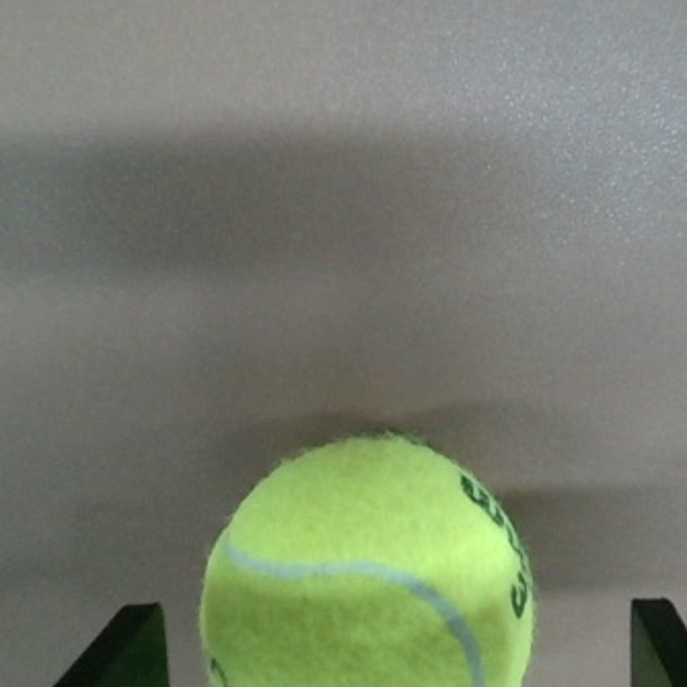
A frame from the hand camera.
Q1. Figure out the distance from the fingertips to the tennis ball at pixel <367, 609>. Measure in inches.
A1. Close to 1.1 inches.

